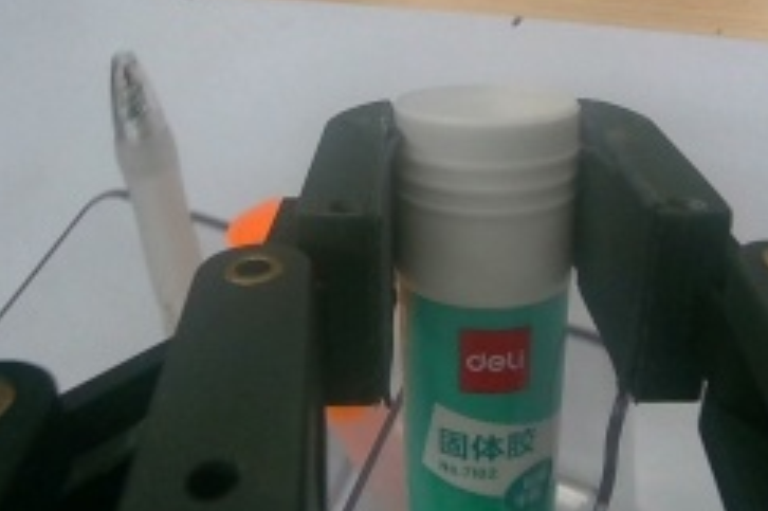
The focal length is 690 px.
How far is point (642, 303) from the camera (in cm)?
7.6
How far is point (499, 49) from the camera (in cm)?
31.0
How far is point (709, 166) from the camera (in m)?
0.25
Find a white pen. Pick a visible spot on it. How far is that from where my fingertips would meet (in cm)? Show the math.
Where the fingertips would meet: at (488, 205), depth ≈ 11.2 cm
White pen: at (150, 179), depth ≈ 13.8 cm
Ahead = object depth - fingertip depth = 13.8 - 11.2 = 2.6 cm
Right of the fingertips ≈ -6.6 cm
Down from the fingertips ≈ -0.4 cm
Total distance = sqrt(ahead^2 + right^2 + down^2) = sqrt(2.6^2 + (-6.6)^2 + (-0.4)^2) = 7.1 cm
